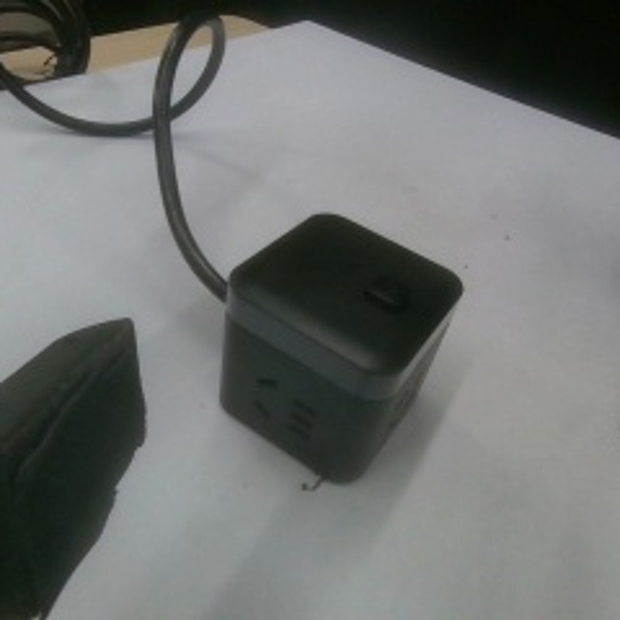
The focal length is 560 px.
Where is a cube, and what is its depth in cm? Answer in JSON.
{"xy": [334, 339], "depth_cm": 15.4}
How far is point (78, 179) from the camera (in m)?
0.29
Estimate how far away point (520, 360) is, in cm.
24.9
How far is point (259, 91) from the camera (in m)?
0.41
